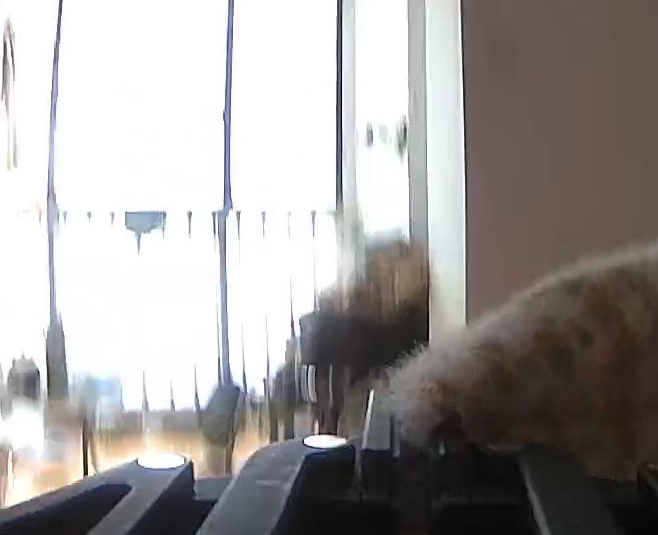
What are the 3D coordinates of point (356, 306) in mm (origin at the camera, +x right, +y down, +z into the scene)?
(86, 121, 2343)

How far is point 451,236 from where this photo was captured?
200.1 centimetres

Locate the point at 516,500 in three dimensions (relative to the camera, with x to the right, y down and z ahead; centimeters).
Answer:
(2.3, 3.0, 9.1)

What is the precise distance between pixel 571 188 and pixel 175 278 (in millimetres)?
1947

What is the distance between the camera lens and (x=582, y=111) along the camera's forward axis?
6.420ft

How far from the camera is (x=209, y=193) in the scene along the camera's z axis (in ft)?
10.994

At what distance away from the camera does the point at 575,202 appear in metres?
1.958

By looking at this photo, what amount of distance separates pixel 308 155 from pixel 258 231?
41.7 centimetres

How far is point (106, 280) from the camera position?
3.268 m

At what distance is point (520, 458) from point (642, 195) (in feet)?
6.864

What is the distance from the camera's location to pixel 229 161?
3.374 metres

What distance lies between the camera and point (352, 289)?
2356mm

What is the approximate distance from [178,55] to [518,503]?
341.8 centimetres

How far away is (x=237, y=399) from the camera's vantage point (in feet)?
8.591

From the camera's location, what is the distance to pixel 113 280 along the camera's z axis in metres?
3.272

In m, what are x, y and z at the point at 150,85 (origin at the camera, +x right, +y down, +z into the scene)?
(-0.819, -0.811, 3.268)
